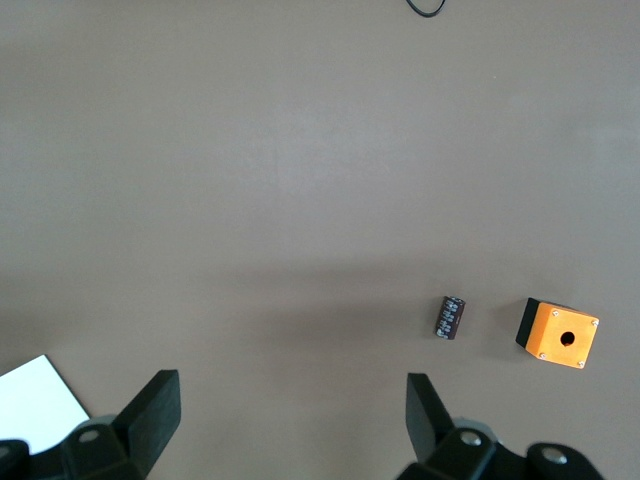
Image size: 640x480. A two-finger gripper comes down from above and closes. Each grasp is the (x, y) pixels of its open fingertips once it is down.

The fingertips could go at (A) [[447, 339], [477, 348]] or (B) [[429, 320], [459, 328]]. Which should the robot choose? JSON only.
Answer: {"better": "B", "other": "finger_hits_object"}

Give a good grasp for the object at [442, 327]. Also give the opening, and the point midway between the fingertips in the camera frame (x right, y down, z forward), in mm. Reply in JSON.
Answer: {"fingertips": [[429, 334], [465, 295]], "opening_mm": 83, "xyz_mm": [195, 116, 603]}

